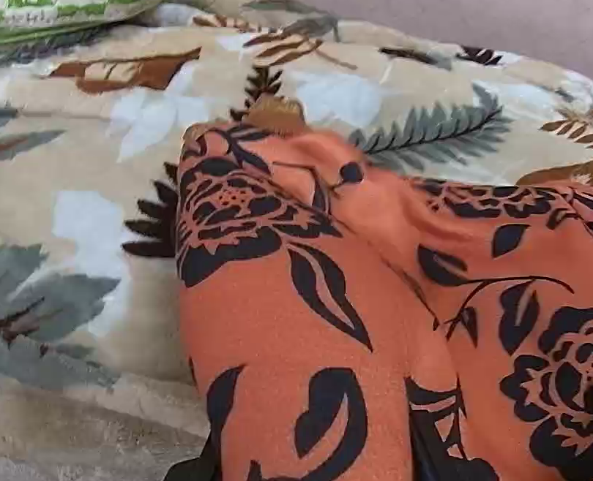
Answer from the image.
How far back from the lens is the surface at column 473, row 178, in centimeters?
32.1cm

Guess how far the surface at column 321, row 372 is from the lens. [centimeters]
9.4cm

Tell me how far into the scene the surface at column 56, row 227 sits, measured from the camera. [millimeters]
226mm

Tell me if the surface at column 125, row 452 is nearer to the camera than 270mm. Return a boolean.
True

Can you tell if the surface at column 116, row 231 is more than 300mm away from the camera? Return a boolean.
False

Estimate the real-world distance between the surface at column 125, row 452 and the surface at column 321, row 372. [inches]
4.0in

